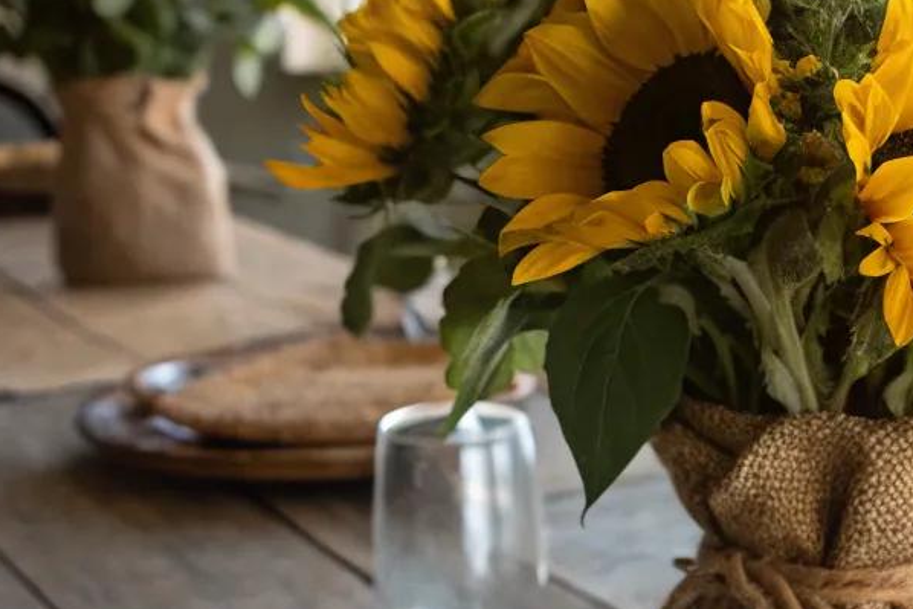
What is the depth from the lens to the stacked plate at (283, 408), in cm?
144.4
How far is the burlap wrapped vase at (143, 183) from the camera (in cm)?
202.5
